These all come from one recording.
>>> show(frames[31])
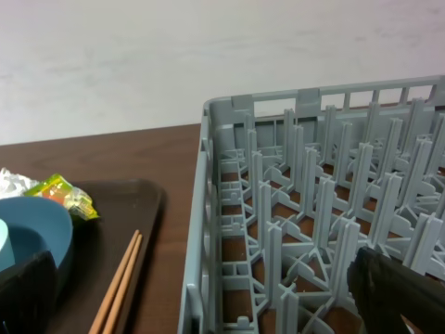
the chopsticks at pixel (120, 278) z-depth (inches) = 11.2
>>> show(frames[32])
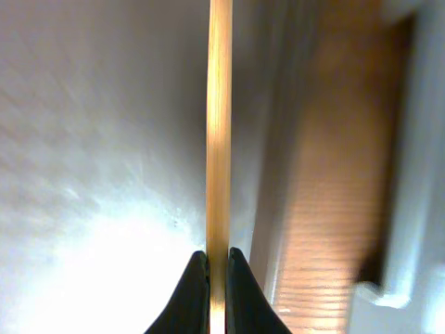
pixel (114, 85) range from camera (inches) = 6.1
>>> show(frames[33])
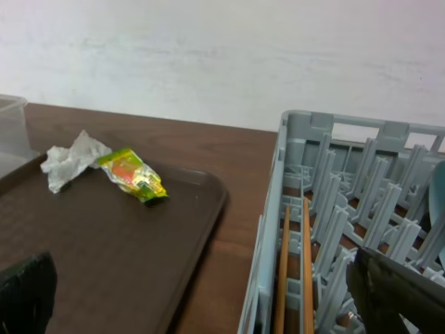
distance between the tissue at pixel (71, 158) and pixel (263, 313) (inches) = 14.2
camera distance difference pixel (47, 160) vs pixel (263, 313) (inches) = 9.7
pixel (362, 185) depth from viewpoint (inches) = 16.7
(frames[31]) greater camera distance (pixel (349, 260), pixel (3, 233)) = pixel (3, 233)
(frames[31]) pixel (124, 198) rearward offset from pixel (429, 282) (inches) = 12.9
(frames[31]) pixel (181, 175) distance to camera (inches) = 17.6
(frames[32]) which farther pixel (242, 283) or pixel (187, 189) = pixel (187, 189)
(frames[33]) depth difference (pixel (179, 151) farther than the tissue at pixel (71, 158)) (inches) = 3.7
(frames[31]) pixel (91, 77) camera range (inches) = 21.4
